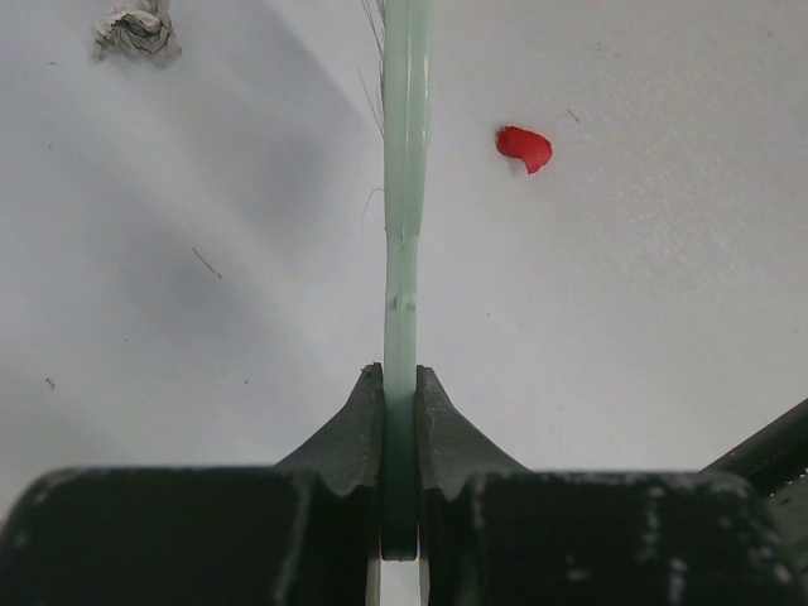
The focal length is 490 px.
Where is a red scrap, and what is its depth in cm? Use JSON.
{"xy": [525, 145], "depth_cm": 28.3}
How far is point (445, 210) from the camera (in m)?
0.297
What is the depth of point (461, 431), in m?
0.092
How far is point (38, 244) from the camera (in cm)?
30.9
